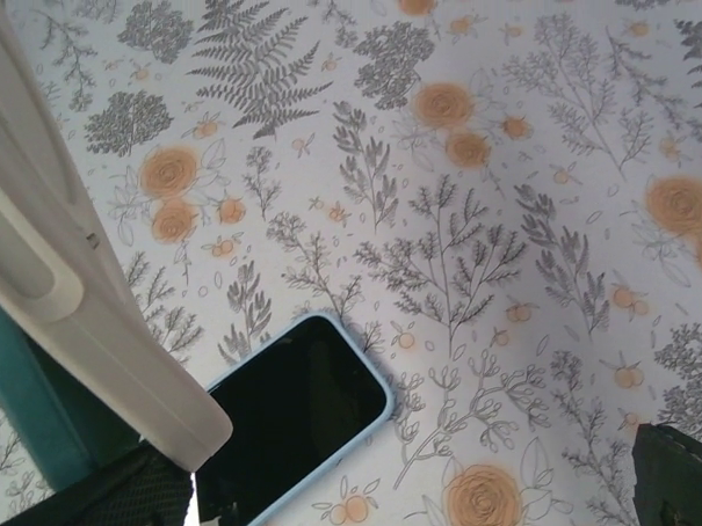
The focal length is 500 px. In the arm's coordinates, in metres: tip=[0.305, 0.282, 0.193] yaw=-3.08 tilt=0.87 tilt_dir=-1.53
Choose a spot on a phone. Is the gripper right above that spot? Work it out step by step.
Phone: pixel (21, 400)
Spot straight below the gripper: (414, 490)
Gap right in the picture: about -0.063 m
Gap up in the picture: about 0.007 m
Picture right, in the arm's axes = (cos(yaw), sin(yaw)) = (cos(-3.08), sin(-3.08)) = (-0.998, -0.062)
Picture up, in the arm's axes = (-sin(yaw), cos(yaw)) = (0.062, -0.998)
Move = gap right * picture right + gap up * picture up = -0.063 * (-0.998, -0.062) + 0.007 * (0.062, -0.998) = (0.063, -0.003) m
Goal = tip + move = (0.305, 0.282) + (0.063, -0.003) = (0.368, 0.279) m
Length of the move = sqrt(0.063^2 + (-0.003)^2) = 0.063 m
Lined up (within 0.02 m)? 0.063 >= 0.02, so no
